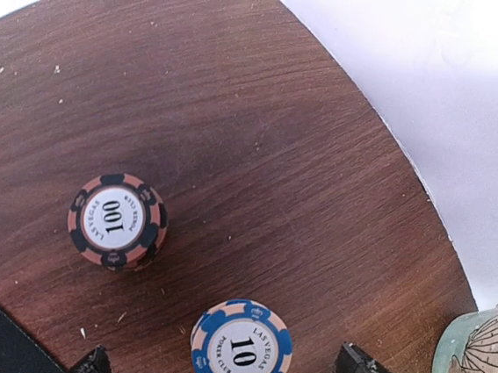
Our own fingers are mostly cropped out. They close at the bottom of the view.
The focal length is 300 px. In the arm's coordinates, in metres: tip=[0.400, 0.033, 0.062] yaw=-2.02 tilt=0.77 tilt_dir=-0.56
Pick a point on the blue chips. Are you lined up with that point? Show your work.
Blue chips: pixel (241, 349)
Where the gripper would land if it went straight down: (222, 362)
Gap right in the picture ≈ 0.008 m
Gap up in the picture ≈ 0.005 m
Picture right, in the arm's axes = (cos(yaw), sin(yaw)) = (cos(-2.02), sin(-2.02)) = (-0.434, -0.901)
Picture up, in the arm's axes = (-sin(yaw), cos(yaw)) = (0.901, -0.434)
Move = gap right * picture right + gap up * picture up = 0.008 * (-0.434, -0.901) + 0.005 * (0.901, -0.434) = (0.001, -0.009) m
Goal = tip + move = (0.400, 0.033) + (0.001, -0.009) = (0.401, 0.024) m
Length of the move = sqrt(0.001^2 + (-0.009)^2) = 0.009 m
Lined up (within 0.02 m)? 0.009 < 0.02, so yes
